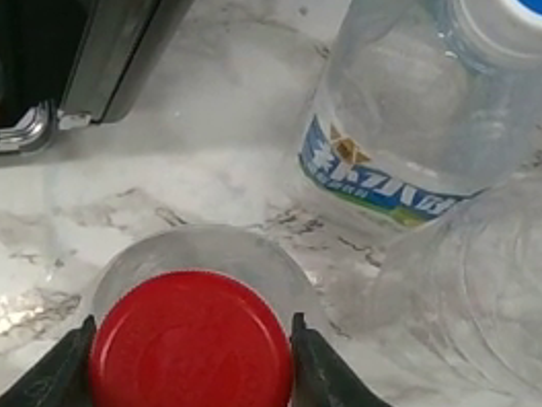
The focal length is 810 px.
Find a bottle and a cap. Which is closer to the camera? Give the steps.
Bottle: pixel (462, 23), depth: about 18.1 cm
Cap: pixel (189, 366), depth: about 12.5 cm
Depths: 12.5 < 18.1
Closer to the camera: cap
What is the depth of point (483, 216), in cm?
21.1
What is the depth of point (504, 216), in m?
0.203
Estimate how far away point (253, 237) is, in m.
0.355
